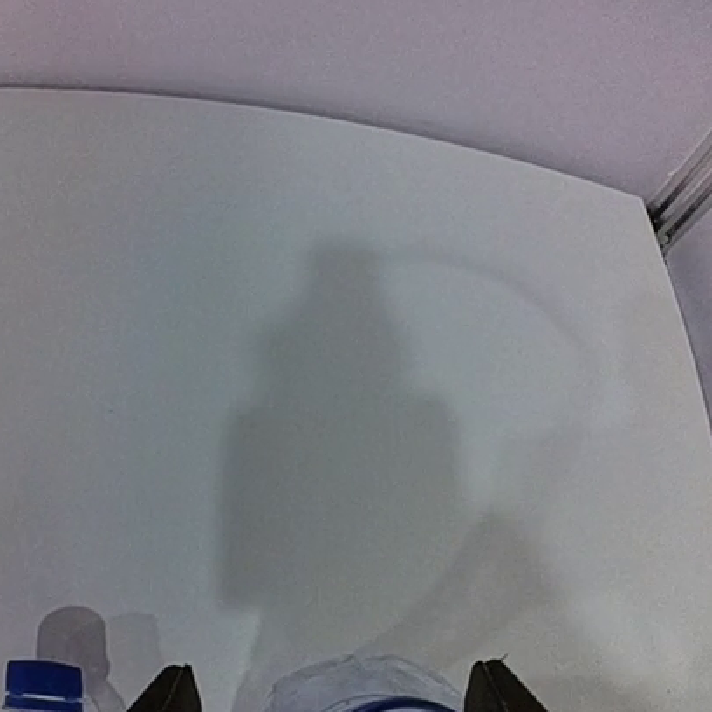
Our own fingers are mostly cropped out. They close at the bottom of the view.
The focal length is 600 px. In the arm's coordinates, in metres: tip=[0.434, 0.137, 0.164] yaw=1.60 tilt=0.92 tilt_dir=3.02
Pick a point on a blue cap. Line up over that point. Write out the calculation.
Blue cap: pixel (41, 686)
Going straight down, the gripper lands at: (261, 680)
Error right in the picture ≈ -0.084 m
Error up in the picture ≈ -0.007 m
Picture right, in the arm's axes = (cos(yaw), sin(yaw)) = (cos(1.60), sin(1.60)) = (-0.029, 1.000)
Picture up, in the arm's axes = (-sin(yaw), cos(yaw)) = (-1.000, -0.029)
Move = error right × picture right + error up × picture up = -0.084 × (-0.029, 1.000) + (-0.007) × (-1.000, -0.029) = (0.009, -0.084) m
Goal = tip + move = (0.434, 0.137) + (0.009, -0.084) = (0.443, 0.053) m
Distance to move = √(0.009² + (-0.084)²) = 0.084 m
Lined up already (within 0.02 m)? 0.084 ≥ 0.02, so no
